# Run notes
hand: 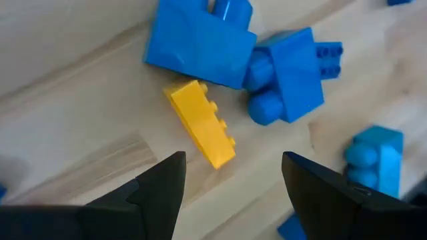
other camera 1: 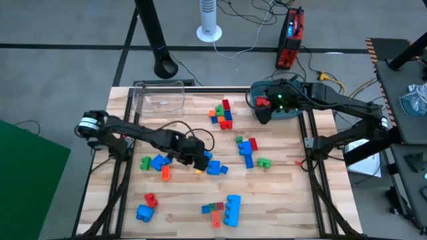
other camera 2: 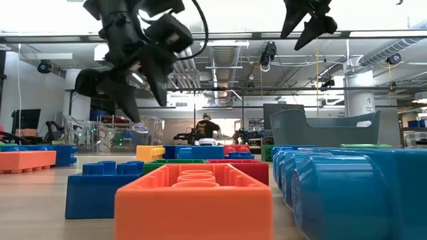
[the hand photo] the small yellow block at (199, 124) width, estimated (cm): 2.2
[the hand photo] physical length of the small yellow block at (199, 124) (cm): 6.5
